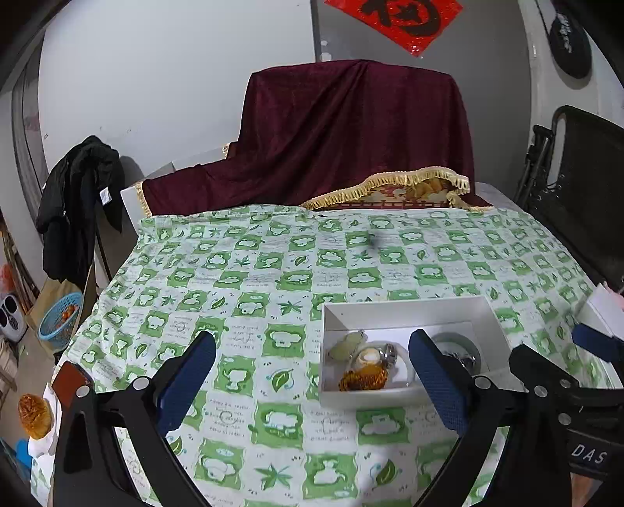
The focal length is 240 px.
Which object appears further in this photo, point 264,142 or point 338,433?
point 264,142

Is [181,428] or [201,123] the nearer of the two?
[181,428]

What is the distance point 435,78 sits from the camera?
0.984ft

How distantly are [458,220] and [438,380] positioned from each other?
1.450 ft

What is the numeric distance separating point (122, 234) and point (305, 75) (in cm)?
102.2

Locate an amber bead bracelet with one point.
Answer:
[363, 380]

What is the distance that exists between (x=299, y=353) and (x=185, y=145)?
0.789 meters

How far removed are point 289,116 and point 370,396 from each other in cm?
42.9

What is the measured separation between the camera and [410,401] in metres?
0.173

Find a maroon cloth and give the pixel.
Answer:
[351, 133]

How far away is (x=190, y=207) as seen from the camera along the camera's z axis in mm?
445

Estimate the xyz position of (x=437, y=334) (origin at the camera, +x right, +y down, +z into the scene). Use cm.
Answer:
(13.6, 7.6, 22.9)

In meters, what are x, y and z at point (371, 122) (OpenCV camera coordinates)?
(0.107, -0.258, 0.368)

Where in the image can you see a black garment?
[78,203]

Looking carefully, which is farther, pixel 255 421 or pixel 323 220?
pixel 323 220

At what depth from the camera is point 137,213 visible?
1.489ft

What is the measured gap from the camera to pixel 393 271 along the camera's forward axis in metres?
0.322

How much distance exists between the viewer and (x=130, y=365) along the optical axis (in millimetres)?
216

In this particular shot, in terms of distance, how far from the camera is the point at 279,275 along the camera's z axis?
0.335 m

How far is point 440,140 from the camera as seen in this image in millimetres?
372

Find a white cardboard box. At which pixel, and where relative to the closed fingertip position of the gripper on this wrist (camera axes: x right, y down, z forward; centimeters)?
(406, 306), offset (9.6, 0.8, 10.0)
